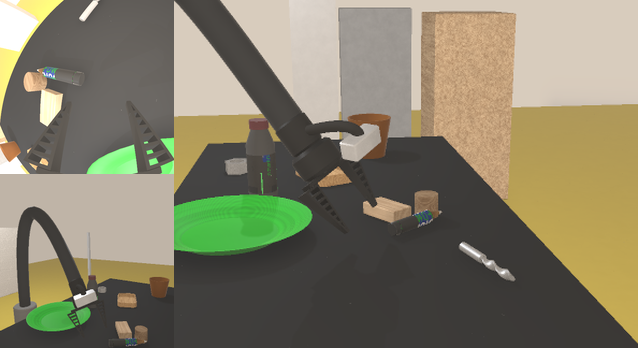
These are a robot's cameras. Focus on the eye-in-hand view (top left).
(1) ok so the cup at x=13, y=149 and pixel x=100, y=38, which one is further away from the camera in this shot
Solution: The cup at x=13, y=149
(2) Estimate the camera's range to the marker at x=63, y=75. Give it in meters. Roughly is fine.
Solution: 0.13 meters
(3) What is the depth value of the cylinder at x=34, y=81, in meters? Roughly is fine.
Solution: 0.14 meters
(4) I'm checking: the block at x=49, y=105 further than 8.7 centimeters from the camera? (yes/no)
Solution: Yes
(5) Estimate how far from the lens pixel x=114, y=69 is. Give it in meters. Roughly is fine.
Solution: 0.12 meters
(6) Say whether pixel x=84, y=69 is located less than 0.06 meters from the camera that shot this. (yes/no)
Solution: No
